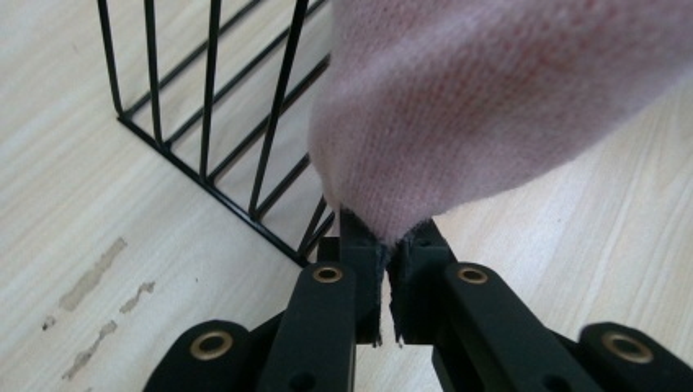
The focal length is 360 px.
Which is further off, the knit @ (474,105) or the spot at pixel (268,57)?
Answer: It would be the spot at pixel (268,57).
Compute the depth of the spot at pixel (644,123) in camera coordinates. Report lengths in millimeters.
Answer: That's 215 mm.
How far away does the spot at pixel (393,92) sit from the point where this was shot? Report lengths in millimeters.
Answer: Looks like 72 mm.
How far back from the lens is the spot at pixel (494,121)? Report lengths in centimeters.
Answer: Around 6.6 cm.
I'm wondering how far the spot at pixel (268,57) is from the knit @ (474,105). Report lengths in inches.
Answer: Approximately 7.0 in.
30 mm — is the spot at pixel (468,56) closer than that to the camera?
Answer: No
